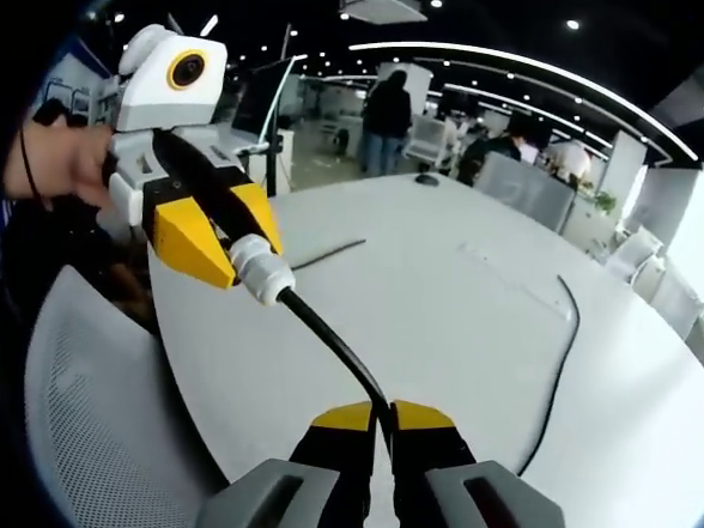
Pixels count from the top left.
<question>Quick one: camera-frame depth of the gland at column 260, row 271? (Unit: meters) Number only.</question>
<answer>0.099</answer>
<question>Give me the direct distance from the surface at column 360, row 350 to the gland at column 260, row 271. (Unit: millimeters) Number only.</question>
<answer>233</answer>
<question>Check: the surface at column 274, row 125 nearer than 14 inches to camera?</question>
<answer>no</answer>
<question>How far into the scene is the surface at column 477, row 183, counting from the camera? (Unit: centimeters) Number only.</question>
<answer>103.6</answer>
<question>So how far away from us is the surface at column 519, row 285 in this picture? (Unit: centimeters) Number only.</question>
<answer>45.5</answer>
